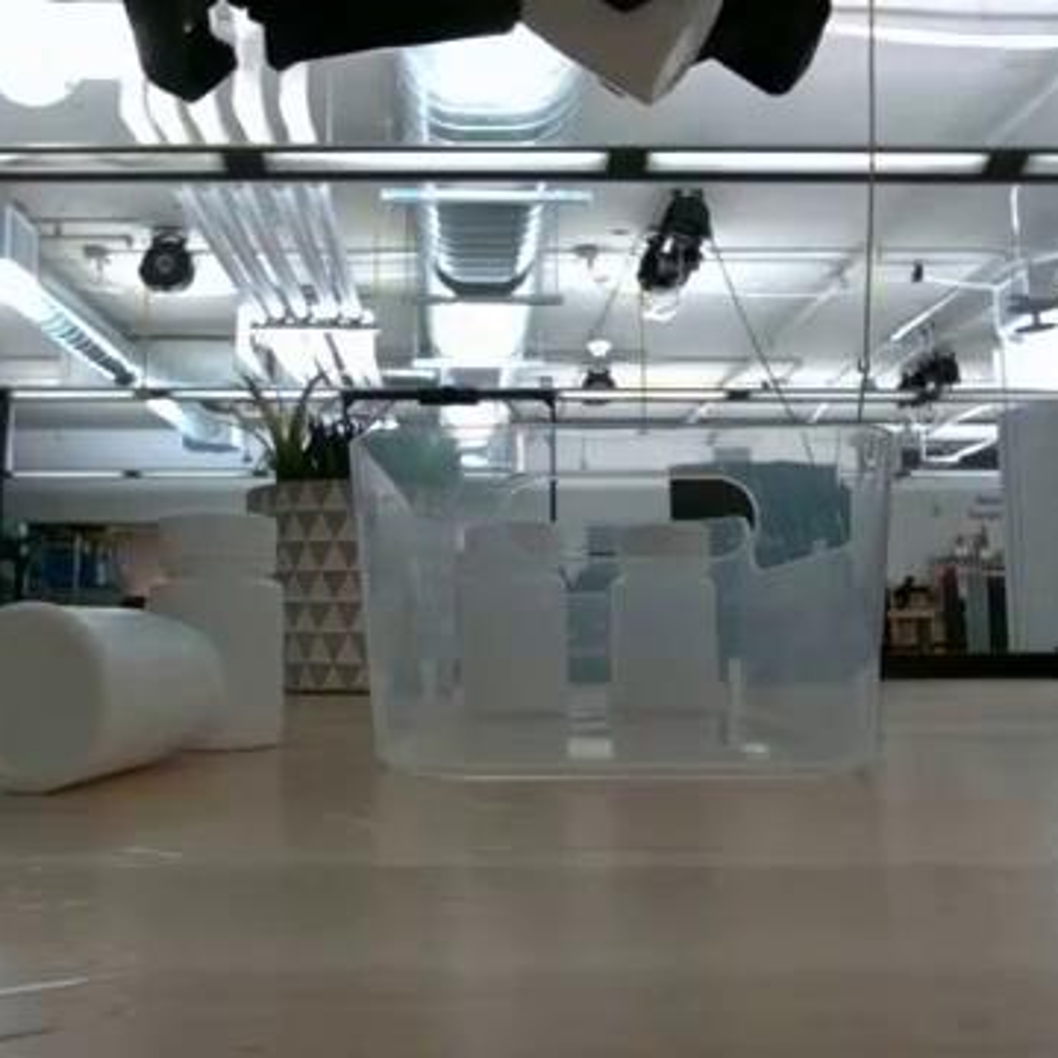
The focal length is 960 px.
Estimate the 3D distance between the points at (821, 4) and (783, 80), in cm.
2.9
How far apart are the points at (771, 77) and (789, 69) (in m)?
0.019
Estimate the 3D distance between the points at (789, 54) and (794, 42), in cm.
0.4
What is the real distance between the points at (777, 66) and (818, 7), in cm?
3.3
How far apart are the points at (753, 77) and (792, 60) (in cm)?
2.6
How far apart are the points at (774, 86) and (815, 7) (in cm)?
3.3
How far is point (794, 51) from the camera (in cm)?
35.2
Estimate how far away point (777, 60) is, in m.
0.380
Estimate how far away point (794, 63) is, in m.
0.356
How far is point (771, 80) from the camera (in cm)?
37.9
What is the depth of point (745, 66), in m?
0.381
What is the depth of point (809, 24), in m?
0.346
